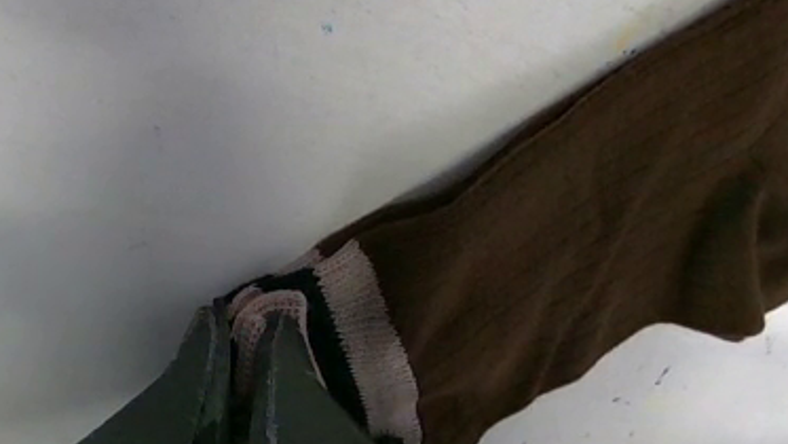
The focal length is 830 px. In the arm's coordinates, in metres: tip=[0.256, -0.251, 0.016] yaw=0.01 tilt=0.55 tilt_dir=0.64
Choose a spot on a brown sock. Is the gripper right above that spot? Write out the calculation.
Brown sock: at (674, 195)
Spot straight below the gripper: (237, 303)
Error right in the picture: about 0.101 m
Error up in the picture: about 0.004 m
Picture right, in the arm's axes = (cos(yaw), sin(yaw)) = (cos(0.01), sin(0.01)) = (1.000, 0.010)
Picture up, in the arm's axes = (-sin(yaw), cos(yaw)) = (-0.010, 1.000)
Move = error right * picture right + error up * picture up = 0.101 * (1.000, 0.010) + 0.004 * (-0.010, 1.000) = (0.101, 0.005) m
Goal = tip + move = (0.256, -0.251) + (0.101, 0.005) = (0.357, -0.246) m
Length of the move = sqrt(0.101^2 + 0.005^2) = 0.101 m
Lined up (within 0.02 m)? 0.101 >= 0.02, so no
